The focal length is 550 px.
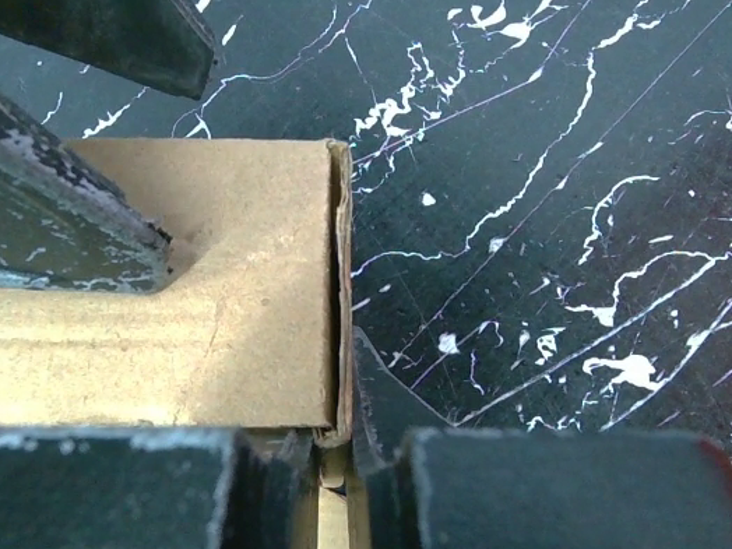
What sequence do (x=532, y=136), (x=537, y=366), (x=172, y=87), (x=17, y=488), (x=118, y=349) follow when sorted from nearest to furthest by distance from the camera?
(x=17, y=488)
(x=118, y=349)
(x=172, y=87)
(x=537, y=366)
(x=532, y=136)

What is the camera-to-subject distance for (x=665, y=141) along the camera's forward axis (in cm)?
18.6

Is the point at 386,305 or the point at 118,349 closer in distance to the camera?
the point at 118,349

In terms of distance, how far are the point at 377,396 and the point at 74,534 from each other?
0.222 ft

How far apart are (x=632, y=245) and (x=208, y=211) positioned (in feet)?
0.47

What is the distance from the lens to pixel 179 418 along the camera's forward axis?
3.04 inches

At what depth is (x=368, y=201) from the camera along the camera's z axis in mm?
186

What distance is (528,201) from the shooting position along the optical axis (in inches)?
7.20

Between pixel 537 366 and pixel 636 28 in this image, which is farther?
pixel 636 28

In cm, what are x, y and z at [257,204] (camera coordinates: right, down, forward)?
(-1.8, -1.2, 9.0)

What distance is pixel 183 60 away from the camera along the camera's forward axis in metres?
0.11

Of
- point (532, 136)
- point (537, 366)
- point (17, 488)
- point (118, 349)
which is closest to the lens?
point (17, 488)

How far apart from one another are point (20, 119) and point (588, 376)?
0.521ft

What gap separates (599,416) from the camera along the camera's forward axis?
0.539ft

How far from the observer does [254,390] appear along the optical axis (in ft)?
0.26

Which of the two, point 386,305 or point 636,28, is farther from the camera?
point 636,28

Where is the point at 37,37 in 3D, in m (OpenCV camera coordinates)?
(-0.061, -0.044, 0.098)

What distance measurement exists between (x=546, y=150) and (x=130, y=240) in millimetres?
153

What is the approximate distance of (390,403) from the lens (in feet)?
0.30

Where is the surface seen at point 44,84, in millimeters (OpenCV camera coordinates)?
(-126, -74, 206)

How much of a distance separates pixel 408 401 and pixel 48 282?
0.193 feet

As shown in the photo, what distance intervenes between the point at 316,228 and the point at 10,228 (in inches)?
1.71

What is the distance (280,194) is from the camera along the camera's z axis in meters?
0.09
